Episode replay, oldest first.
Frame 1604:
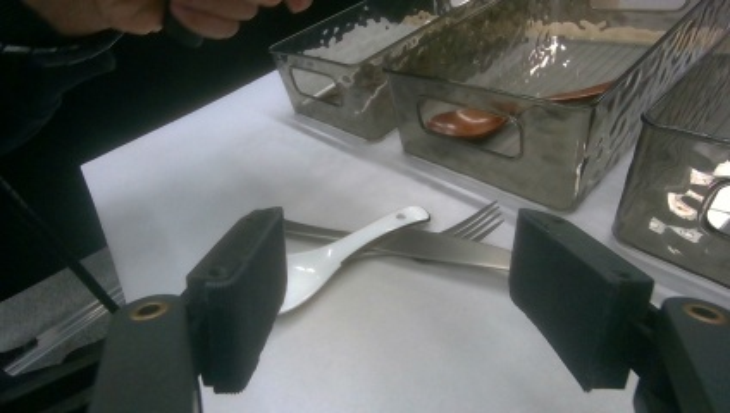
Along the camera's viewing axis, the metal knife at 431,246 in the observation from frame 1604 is 23 cm out.
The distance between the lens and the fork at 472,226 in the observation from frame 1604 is 25 cm.
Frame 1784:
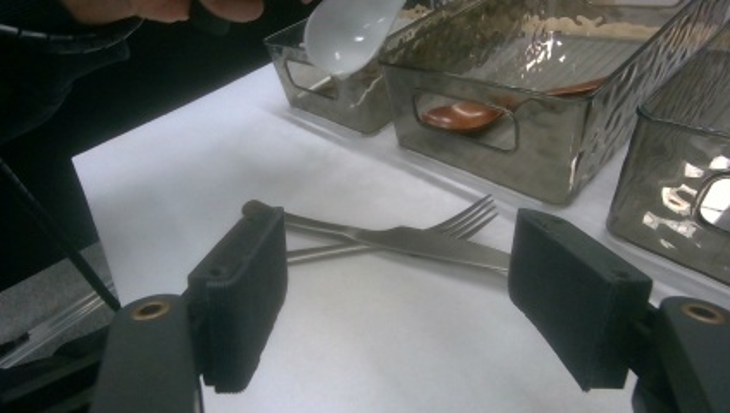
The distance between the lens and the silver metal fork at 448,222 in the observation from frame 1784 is 24 cm.
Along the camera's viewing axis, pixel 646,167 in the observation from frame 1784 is 17 cm out.
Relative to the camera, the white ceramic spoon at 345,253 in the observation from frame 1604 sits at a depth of 24 cm.
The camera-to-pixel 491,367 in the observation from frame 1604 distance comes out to 18 cm.
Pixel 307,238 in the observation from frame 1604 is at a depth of 28 cm.
